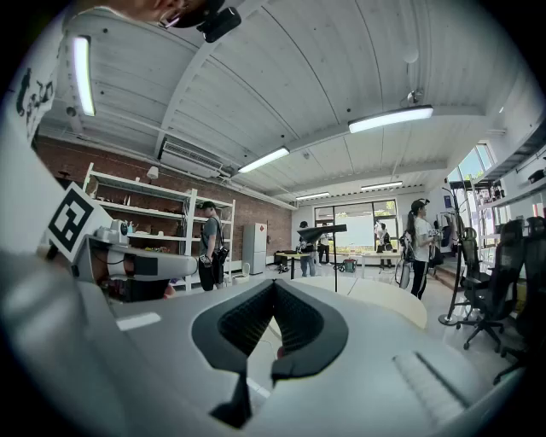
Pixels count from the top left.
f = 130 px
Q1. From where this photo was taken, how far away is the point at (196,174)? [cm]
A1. 256.8

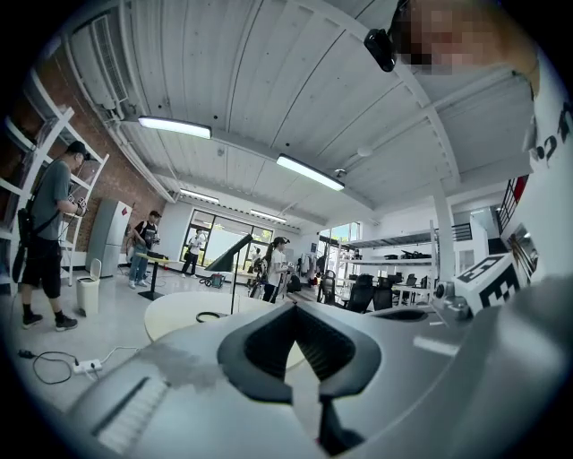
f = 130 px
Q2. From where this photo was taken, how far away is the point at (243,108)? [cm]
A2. 119.9

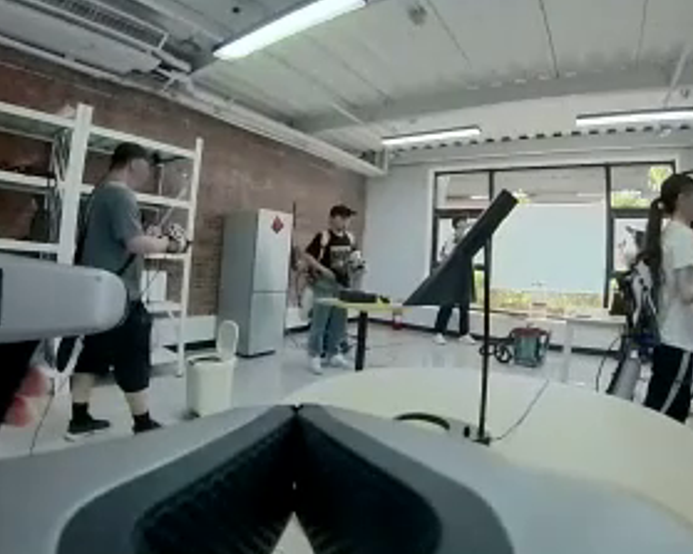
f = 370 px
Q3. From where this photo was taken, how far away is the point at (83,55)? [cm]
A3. 199.7

